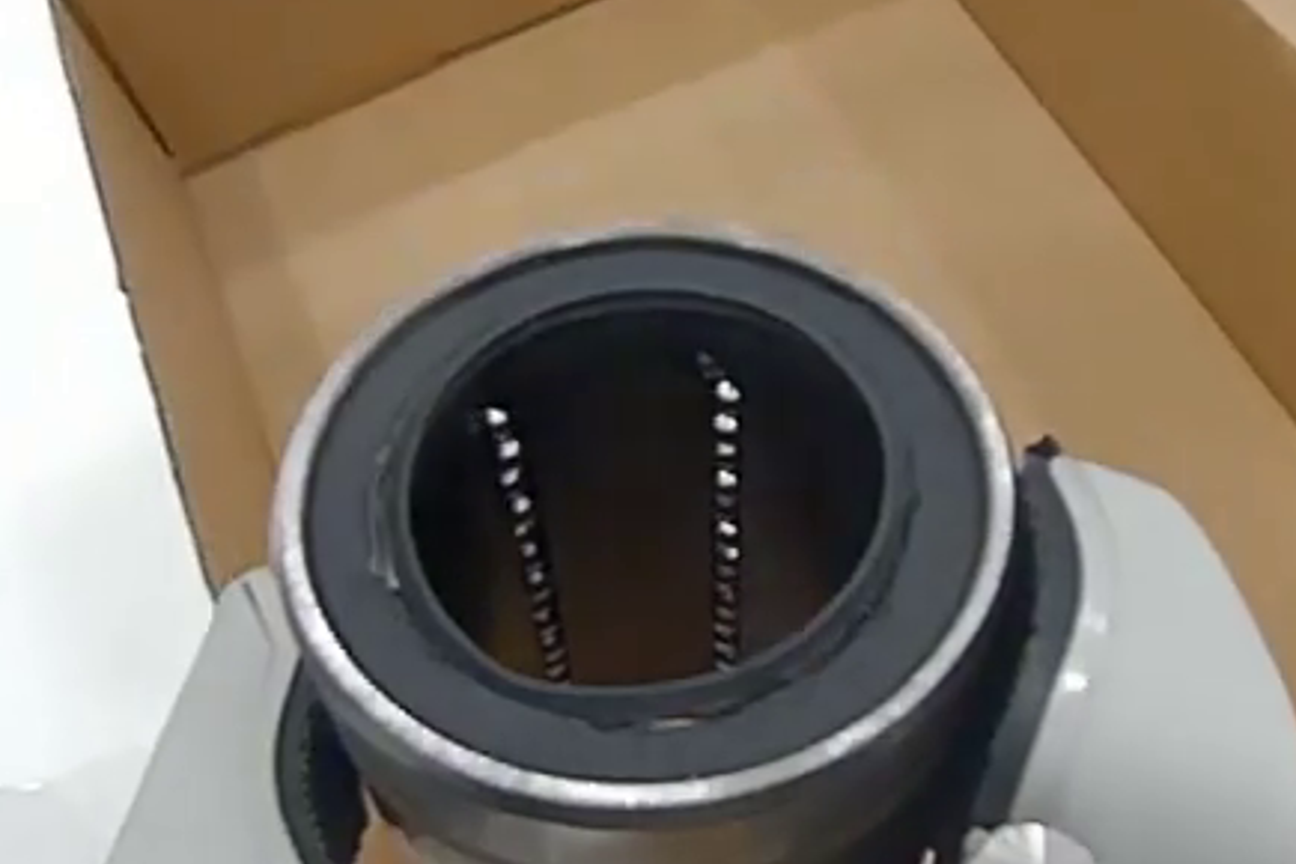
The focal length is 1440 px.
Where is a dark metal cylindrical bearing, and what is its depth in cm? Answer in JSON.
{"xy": [645, 537], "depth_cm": 12.9}
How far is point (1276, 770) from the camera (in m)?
0.099
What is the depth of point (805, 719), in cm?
9.5
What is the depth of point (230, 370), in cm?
31.8
